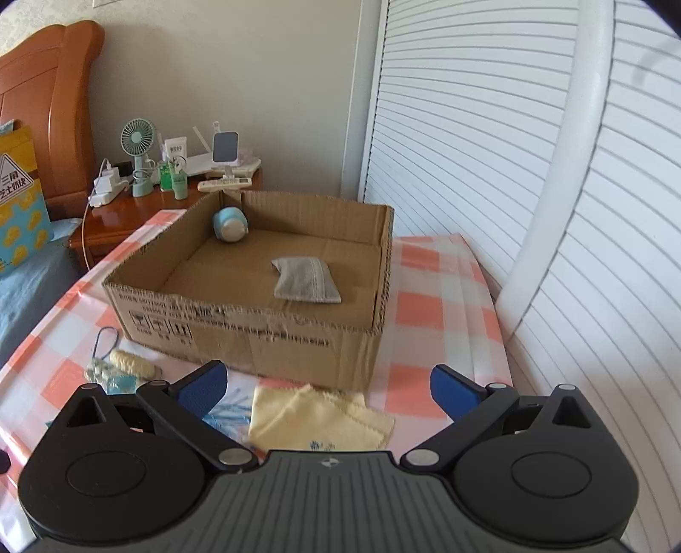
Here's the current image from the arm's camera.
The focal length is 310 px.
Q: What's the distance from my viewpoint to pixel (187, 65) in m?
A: 0.696m.
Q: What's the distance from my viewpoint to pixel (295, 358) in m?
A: 0.244m.
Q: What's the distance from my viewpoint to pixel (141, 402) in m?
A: 0.075m.
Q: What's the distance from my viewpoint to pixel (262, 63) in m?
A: 0.750m.
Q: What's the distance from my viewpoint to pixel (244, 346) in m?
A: 0.247m.
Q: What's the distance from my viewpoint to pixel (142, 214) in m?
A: 0.637m.
